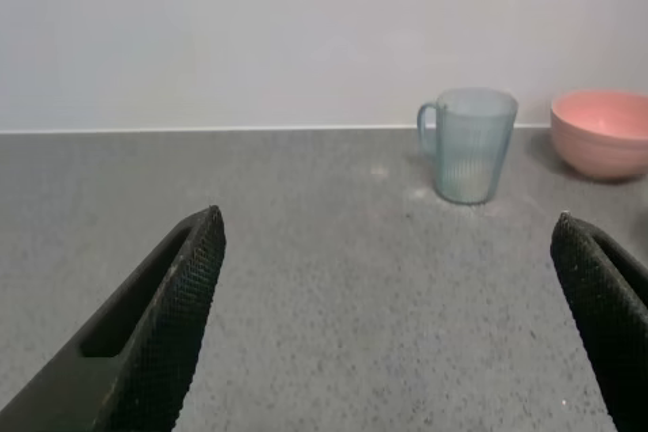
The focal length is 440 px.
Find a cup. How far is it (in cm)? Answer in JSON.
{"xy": [488, 122], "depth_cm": 43.1}
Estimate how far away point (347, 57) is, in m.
0.626
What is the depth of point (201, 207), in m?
0.525
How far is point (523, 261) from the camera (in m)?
0.424
